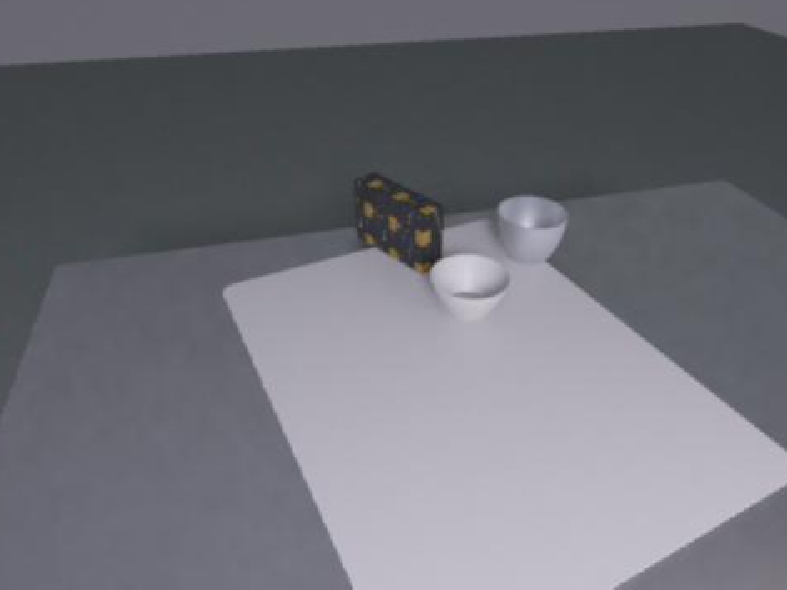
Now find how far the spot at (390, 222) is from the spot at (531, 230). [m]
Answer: 0.191 metres
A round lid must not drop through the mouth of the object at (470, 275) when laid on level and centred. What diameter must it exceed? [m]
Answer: 0.097 metres
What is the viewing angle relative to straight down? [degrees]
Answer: 53 degrees
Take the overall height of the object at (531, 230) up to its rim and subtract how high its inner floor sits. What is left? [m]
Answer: 0.066 metres
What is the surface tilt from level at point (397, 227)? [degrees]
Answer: 90 degrees
